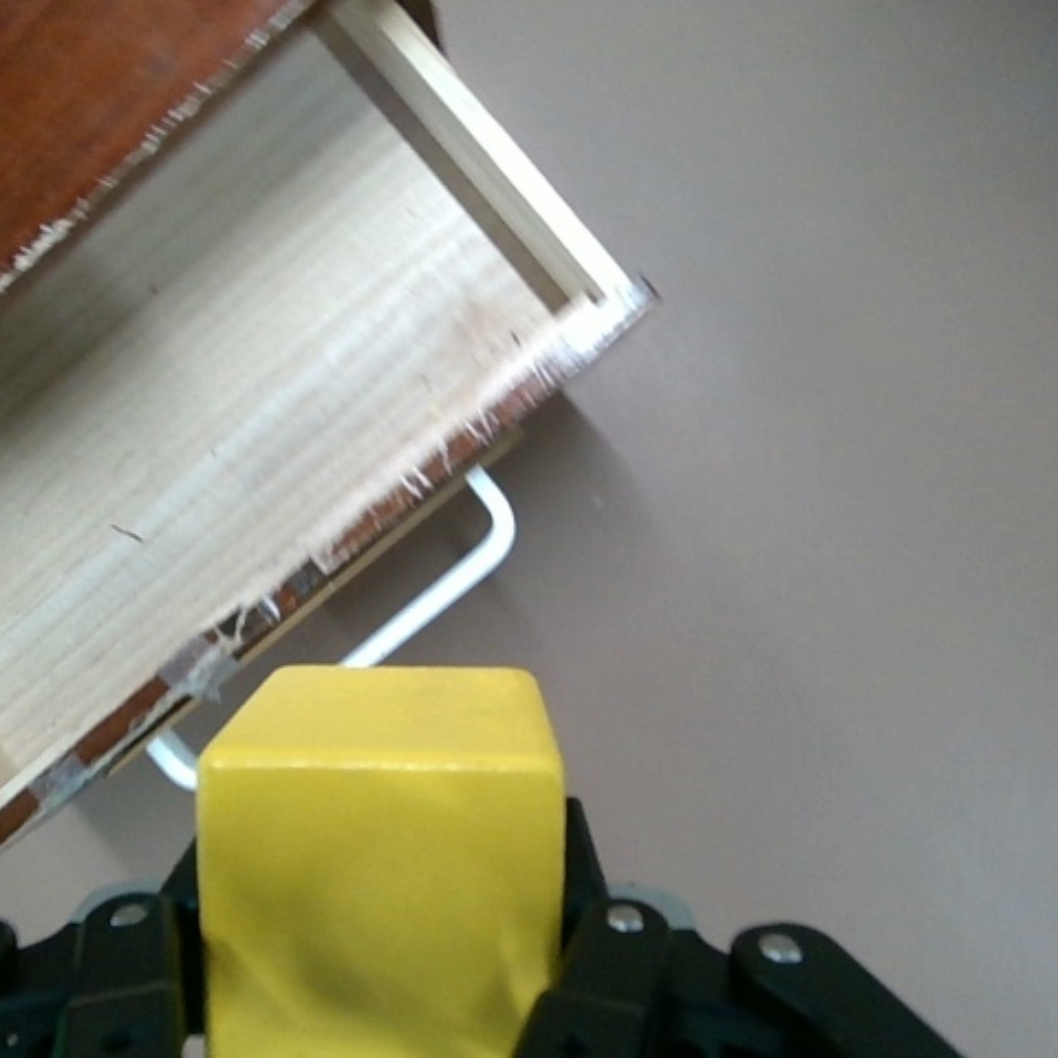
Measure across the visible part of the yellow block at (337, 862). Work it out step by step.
Real size ~ 5.0 cm
Endpoints: (199, 862), (560, 862)
Apparent size = 560 - 199 = 361 px
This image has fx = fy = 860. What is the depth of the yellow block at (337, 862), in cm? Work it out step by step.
Depth = focal length * real size / apparent size = 860 * 5.0 / 361 = 11.9 cm
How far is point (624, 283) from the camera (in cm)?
28.5
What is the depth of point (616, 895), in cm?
12.0
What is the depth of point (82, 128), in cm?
26.1
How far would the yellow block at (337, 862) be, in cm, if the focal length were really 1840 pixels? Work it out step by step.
Depth = focal length * real size / apparent size = 1840 * 5.0 / 361 = 25.5 cm
